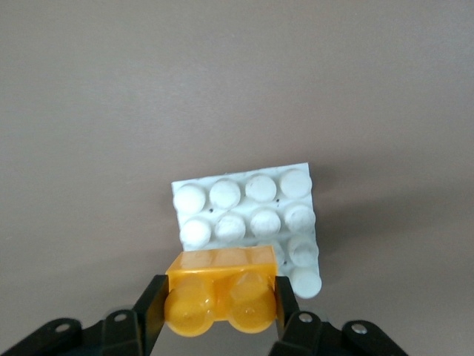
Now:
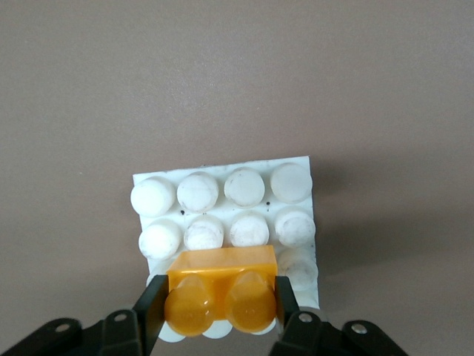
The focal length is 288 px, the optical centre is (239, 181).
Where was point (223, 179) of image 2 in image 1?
[243, 183]
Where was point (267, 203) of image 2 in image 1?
[277, 200]
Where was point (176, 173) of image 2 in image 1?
[206, 180]
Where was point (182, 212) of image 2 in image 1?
[211, 210]
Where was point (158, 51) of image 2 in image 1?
[189, 86]
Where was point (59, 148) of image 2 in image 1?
[112, 164]
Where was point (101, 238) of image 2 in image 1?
[146, 233]
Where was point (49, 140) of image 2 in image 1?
[104, 158]
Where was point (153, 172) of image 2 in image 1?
[188, 180]
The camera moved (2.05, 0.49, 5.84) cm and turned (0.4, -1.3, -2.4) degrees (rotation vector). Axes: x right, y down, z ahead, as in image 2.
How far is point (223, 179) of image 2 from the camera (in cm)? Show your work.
Same point in image 1: (243, 183)
Lens distortion: small
Corrected for the turn = (243, 183) rotated by (-0.4, 1.3, 2.4) degrees = (249, 185)
Disparity in x = 249 − 223 = 26 px
Pixels from centre = 249 − 239 = 10 px
Depth = (focal length × move right − pixels from centre × move ahead) / disparity = (288 × 2.05 − 10 × 5.84) / 26 = (590.4 − 58.4) / 26 = 532 / 26 = 20.5 cm
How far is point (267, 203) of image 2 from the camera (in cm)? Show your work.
Same point in image 1: (277, 200)
Lens distortion: small
Corrected for the turn = (277, 200) rotated by (-0.4, 1.3, 2.4) degrees = (283, 204)
Disparity in x = 283 − 267 = 16 px
Pixels from centre = 283 − 239 = 44 px
Depth = (focal length × move right − pixels from centre × move ahead) / disparity = (288 × 2.05 − 44 × 5.84) / 16 = (590.4 − 256.96) / 16 = 333.44 / 16 = 20.8 cm
